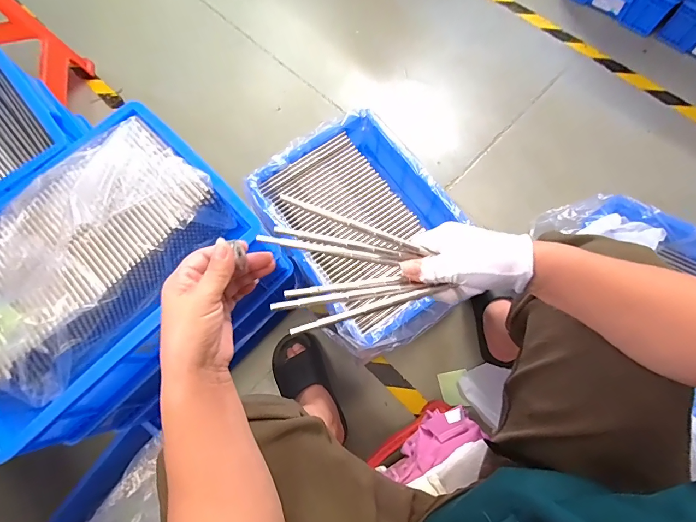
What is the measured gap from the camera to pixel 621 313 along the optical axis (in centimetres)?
32.6

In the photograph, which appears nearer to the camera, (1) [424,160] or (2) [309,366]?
(2) [309,366]

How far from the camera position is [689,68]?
38.22 inches

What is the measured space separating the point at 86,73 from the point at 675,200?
68.47 inches

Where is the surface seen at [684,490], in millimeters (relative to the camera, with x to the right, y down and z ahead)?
(229, 156, 246)

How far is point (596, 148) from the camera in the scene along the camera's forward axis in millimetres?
1006

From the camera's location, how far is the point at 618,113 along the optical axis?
986 millimetres

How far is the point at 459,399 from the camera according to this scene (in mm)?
756

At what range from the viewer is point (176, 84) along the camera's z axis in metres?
1.024

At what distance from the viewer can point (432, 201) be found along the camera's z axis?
71.8cm

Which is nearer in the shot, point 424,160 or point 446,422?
point 446,422

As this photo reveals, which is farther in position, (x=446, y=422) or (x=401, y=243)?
(x=446, y=422)

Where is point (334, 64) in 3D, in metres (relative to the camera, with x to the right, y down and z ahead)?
(-0.038, -0.568, 1.045)

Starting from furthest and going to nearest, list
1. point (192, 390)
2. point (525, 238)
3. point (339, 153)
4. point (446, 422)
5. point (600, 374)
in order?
1. point (339, 153)
2. point (446, 422)
3. point (600, 374)
4. point (525, 238)
5. point (192, 390)

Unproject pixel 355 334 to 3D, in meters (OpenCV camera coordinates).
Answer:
(0.014, 0.124, 0.611)

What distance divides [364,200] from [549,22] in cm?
82.5

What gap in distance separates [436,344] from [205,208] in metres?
0.564

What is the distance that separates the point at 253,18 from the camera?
1096 millimetres

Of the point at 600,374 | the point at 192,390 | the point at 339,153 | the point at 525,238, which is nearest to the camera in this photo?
the point at 192,390

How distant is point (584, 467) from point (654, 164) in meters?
1.002

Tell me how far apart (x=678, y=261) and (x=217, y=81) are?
49.52 inches

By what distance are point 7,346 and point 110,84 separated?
3.000ft

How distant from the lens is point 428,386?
79.9cm
